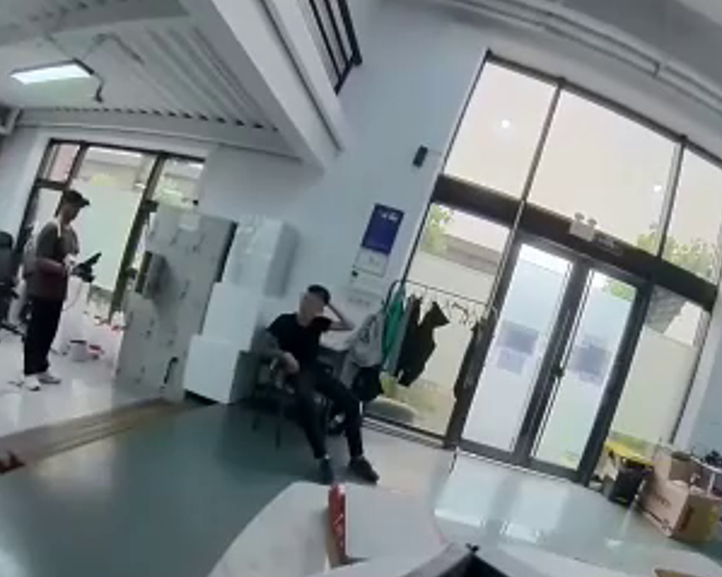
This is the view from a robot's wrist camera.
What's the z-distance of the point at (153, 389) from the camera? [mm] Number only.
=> 3316
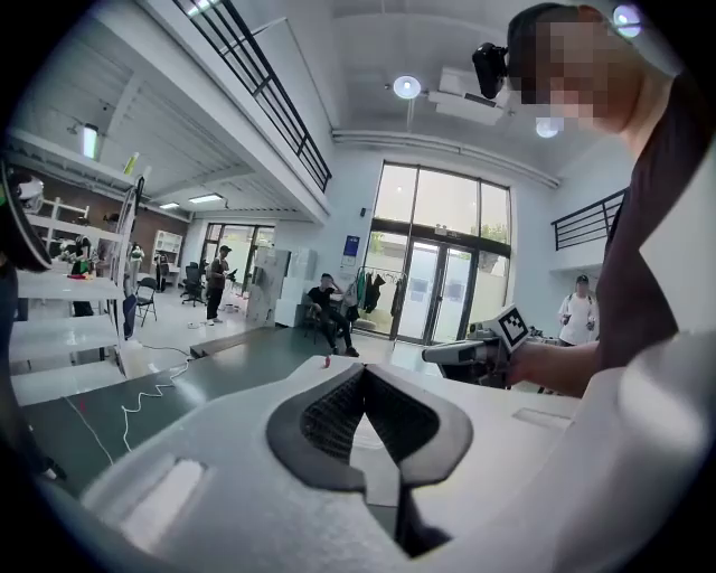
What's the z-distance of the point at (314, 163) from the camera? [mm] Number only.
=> 3017
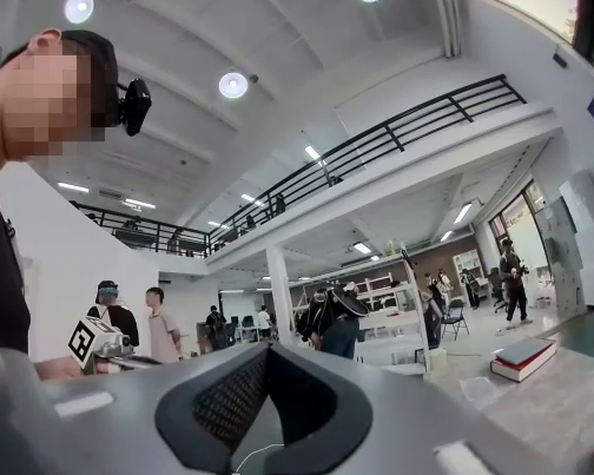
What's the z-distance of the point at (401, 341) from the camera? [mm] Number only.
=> 2181
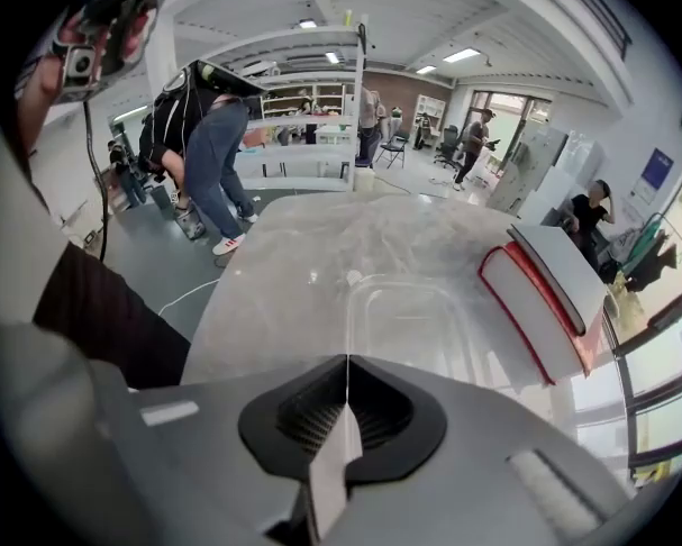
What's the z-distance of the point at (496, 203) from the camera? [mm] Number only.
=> 2361
